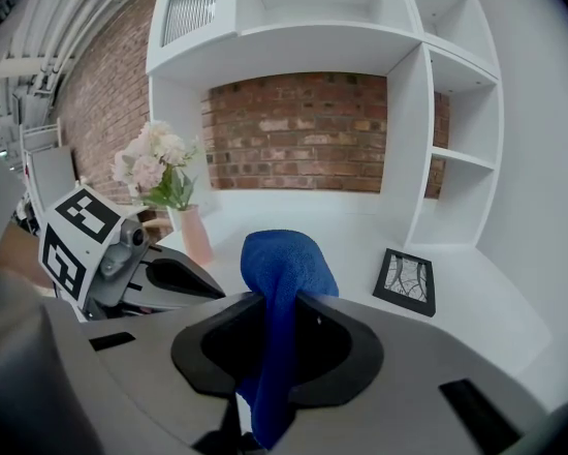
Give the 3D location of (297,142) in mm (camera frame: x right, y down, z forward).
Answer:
(56, -335, 560)

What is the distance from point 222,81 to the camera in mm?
401

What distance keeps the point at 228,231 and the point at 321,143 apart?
1.553 ft

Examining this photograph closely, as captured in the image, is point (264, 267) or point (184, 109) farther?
point (184, 109)

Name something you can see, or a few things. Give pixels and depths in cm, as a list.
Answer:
- cloth (279,294): 10.2 cm

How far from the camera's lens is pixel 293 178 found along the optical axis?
0.631m

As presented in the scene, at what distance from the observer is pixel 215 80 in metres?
0.384

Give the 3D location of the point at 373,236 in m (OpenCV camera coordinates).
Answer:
(0.261, 0.028, 0.423)

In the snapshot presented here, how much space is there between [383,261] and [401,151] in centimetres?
31.0

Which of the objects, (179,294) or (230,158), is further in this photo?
(230,158)

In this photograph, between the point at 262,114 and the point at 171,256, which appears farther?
the point at 262,114

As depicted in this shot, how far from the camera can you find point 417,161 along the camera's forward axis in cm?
28.3

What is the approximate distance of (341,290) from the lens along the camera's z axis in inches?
10.55

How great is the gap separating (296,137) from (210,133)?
0.393 metres

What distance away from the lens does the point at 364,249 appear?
14.59 inches

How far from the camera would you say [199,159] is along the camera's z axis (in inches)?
21.36

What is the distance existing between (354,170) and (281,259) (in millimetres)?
599

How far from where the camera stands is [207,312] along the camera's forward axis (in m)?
0.070
